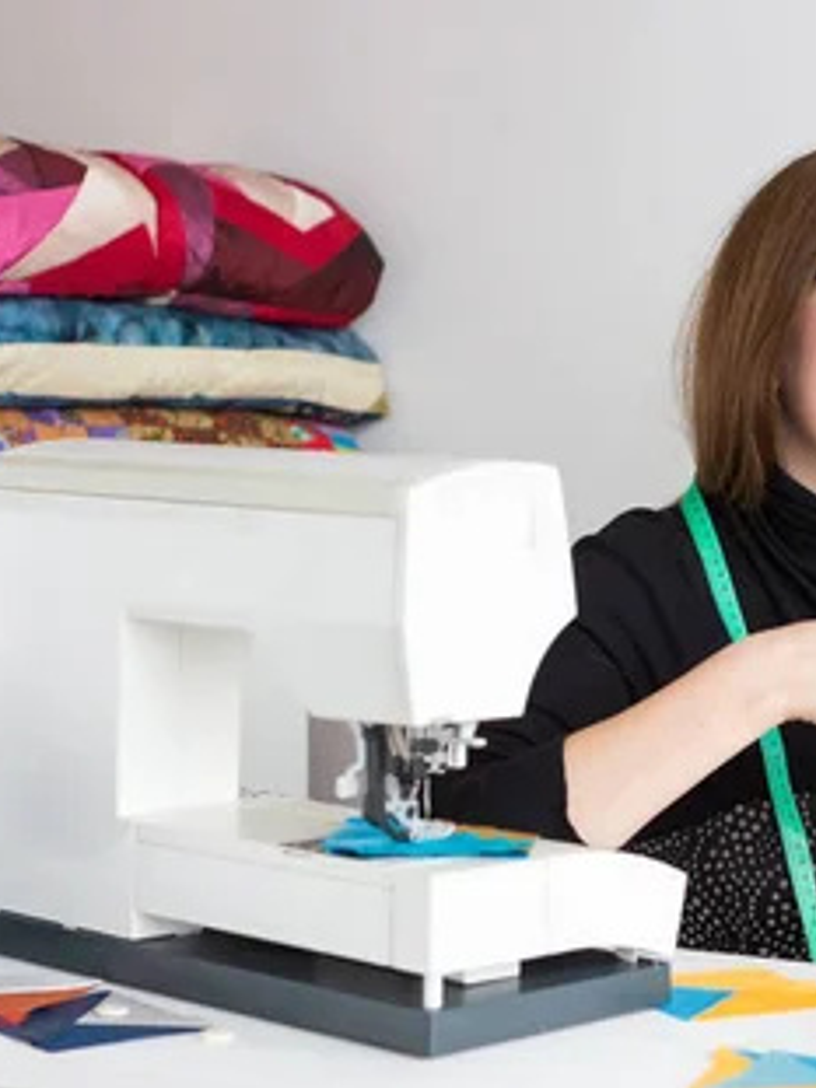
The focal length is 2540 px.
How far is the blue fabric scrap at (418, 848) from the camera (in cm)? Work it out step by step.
Edges: (326, 836), (529, 855)
True span ≈ 12.1 cm
Span in the image = √((529 − 326)² + (855 − 836)²) = 204 px
Depth = focal length × true span / span in the image = 2540 × 12.1 / 204 = 150.7 cm
